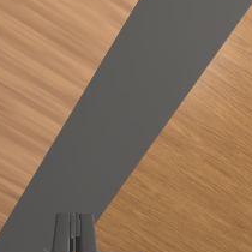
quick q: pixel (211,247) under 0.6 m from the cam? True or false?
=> False.
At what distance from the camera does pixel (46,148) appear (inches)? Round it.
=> Roughly 8 in.
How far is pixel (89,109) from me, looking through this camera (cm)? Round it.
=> Roughly 21 cm.
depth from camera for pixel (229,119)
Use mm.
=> Roughly 1232 mm.
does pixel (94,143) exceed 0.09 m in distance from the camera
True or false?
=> True.
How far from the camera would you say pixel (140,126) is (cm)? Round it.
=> Roughly 22 cm.
